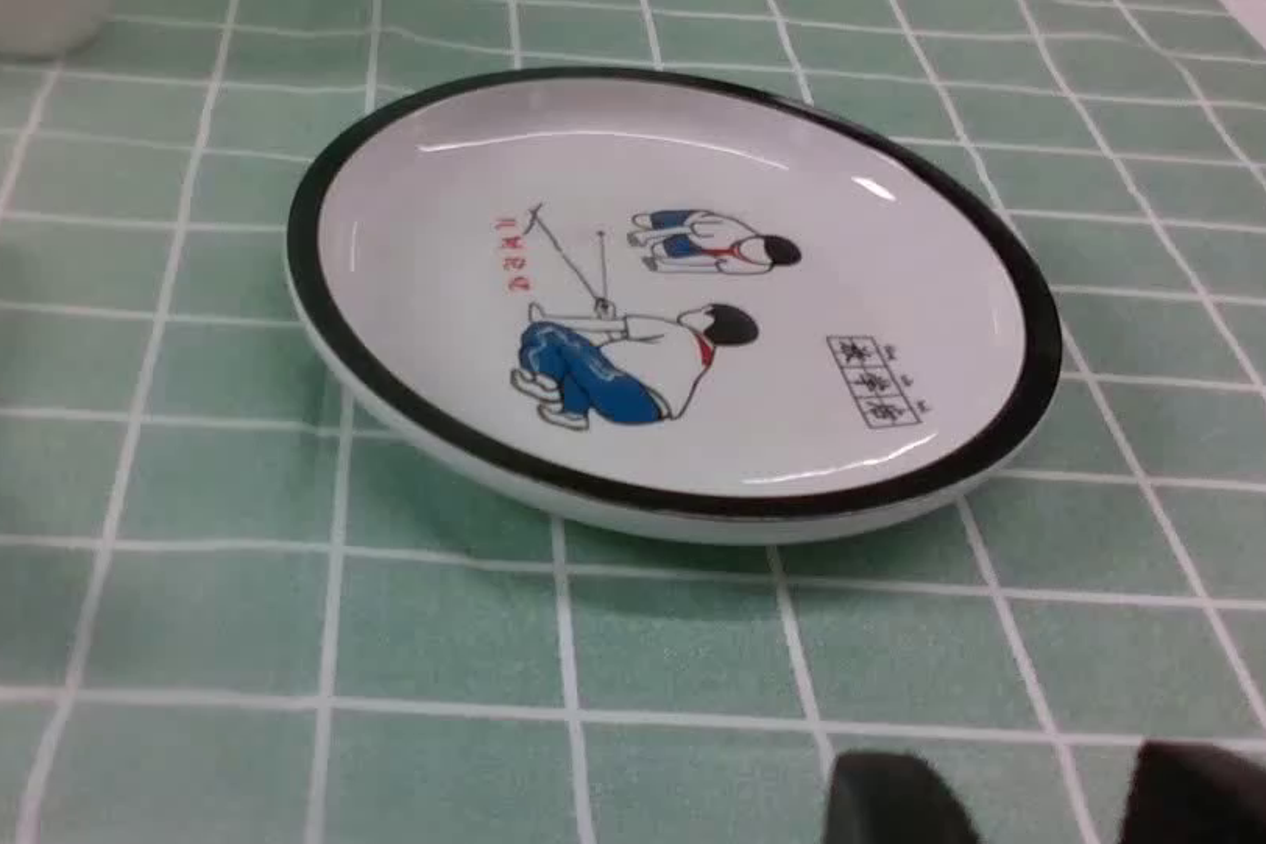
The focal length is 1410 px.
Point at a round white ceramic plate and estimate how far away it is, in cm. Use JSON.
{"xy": [668, 303], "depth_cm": 37.1}
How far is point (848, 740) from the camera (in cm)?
28.0
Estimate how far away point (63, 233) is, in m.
0.375
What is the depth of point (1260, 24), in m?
0.560
